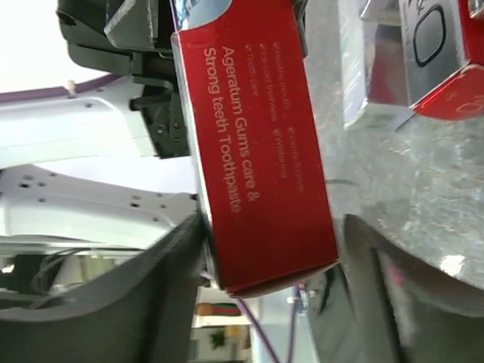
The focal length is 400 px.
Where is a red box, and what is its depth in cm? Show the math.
Pixel: (238, 57)
Endpoints: (188, 114), (308, 91)
Size in the image = sqrt((308 - 188)^2 + (114 - 91)^2) = 122 px
True size ≈ 3.8 cm
Distance = focal length * true size / size in the image = 400 * 3.8 / 122 = 12.5 cm
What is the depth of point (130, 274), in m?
0.09
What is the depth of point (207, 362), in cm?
300.0
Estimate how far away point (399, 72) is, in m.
0.26
